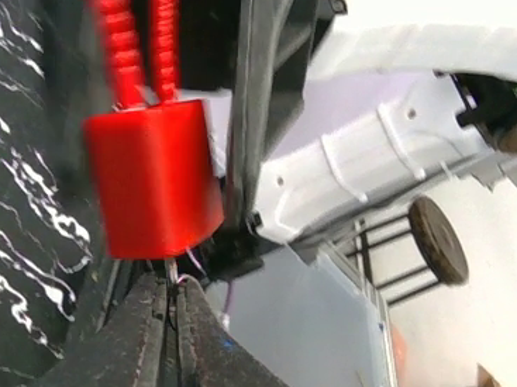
[request] What's the depth of the red lock in this frame?
[reply] Roughly 120 mm.
[request] Planning a pinch grasp on the red lock: how wide is it?
[reply] It's about 26 mm across.
